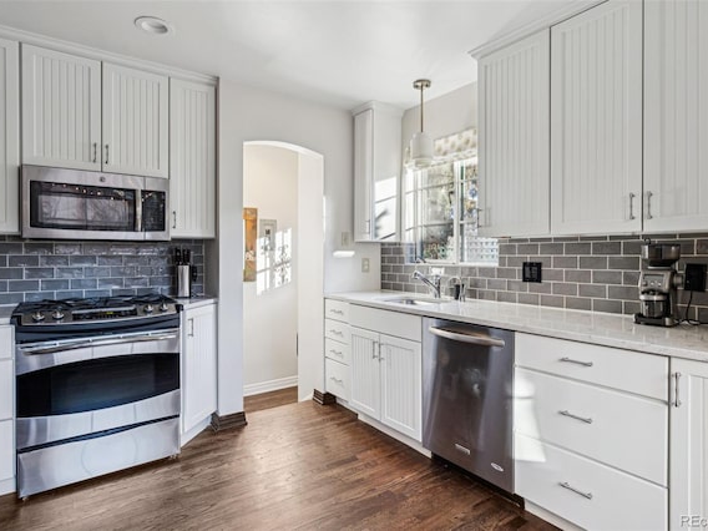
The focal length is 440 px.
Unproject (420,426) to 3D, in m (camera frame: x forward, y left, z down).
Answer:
(2.68, -0.41, 0.99)

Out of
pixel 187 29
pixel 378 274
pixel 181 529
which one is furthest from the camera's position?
pixel 378 274

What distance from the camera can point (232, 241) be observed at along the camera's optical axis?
3223 millimetres

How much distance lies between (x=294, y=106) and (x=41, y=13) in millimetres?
1669

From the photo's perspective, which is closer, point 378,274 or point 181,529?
point 181,529

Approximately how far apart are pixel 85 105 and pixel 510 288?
297cm

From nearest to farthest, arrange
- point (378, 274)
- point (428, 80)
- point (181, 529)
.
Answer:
1. point (181, 529)
2. point (428, 80)
3. point (378, 274)

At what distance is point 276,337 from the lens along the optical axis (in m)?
4.38

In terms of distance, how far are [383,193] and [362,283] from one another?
32.6 inches

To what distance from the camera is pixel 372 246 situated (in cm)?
402

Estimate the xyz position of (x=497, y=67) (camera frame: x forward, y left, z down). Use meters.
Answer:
(2.58, -0.86, -1.17)

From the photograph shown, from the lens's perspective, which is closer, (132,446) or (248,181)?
(132,446)

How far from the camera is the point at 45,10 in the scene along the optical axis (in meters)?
2.28

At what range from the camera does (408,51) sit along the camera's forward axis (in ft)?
8.79

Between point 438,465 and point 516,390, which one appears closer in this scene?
point 516,390

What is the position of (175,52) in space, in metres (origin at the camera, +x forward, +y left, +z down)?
(2.77, 1.12, -1.34)

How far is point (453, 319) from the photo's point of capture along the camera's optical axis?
7.91ft

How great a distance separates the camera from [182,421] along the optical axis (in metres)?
2.86

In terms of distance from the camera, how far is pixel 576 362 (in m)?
1.86

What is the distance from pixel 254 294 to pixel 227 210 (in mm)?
1240

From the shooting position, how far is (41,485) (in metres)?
2.34

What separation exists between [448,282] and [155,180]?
2.22 metres

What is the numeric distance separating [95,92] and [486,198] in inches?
99.5
